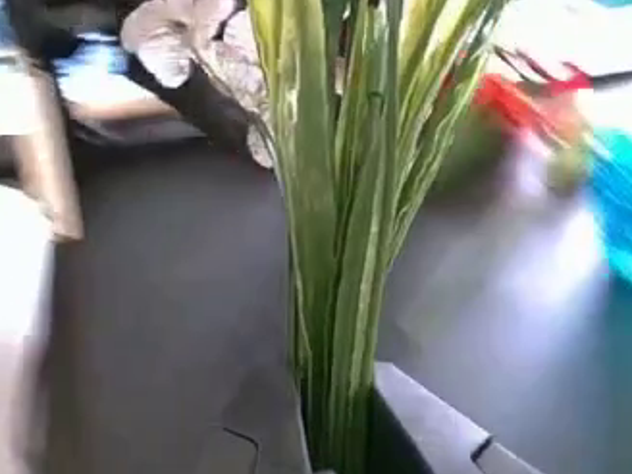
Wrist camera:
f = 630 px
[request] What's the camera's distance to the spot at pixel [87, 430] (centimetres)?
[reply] About 30 cm.
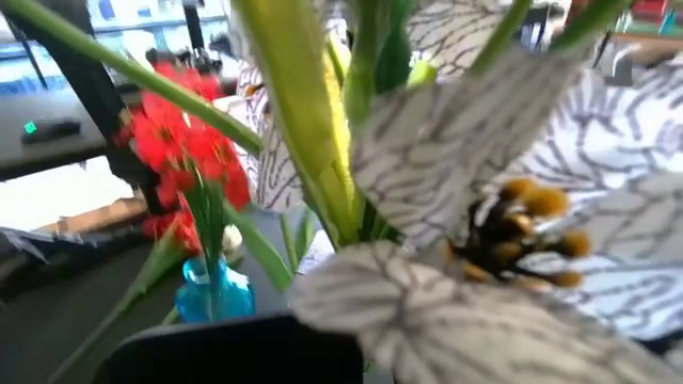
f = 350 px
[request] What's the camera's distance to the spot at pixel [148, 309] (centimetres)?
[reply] About 50 cm.
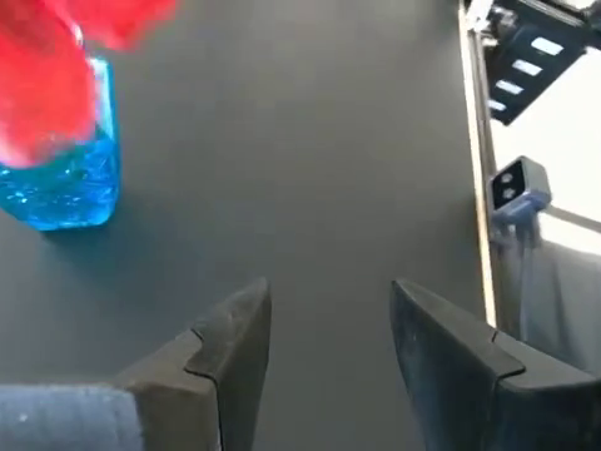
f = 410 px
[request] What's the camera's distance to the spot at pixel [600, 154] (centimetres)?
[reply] About 214 cm.
